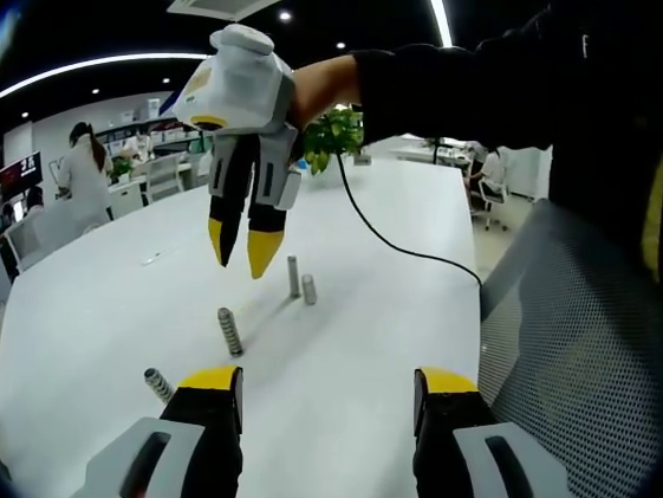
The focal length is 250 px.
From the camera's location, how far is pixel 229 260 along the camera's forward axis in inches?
16.50

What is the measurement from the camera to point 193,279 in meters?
0.36

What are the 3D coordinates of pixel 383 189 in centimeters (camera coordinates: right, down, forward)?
(18.9, -21.6, 88.4)

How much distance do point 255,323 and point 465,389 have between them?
249mm

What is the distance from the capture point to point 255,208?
0.20 metres

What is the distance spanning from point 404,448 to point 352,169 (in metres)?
1.33

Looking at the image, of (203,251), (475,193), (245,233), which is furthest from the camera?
(475,193)

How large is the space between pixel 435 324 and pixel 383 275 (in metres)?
0.12

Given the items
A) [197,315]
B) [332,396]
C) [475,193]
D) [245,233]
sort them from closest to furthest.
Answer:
[332,396]
[197,315]
[245,233]
[475,193]

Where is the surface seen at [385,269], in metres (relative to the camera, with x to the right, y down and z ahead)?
(0.086, 0.032, 0.388)

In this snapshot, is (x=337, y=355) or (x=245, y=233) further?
(x=245, y=233)

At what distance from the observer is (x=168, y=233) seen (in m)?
0.56

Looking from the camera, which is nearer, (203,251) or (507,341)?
(507,341)

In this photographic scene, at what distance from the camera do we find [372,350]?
0.791 feet

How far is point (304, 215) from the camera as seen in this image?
626 mm

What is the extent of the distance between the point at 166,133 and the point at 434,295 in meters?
5.67

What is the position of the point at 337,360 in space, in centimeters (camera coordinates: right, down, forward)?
(0.6, 11.0, 23.1)

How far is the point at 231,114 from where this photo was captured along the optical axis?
13.4cm

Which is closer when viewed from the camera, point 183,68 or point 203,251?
point 203,251

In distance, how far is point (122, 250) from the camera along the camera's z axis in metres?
0.48

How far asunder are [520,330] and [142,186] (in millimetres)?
3191

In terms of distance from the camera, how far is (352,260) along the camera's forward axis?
1.360 ft

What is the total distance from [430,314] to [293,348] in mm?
170
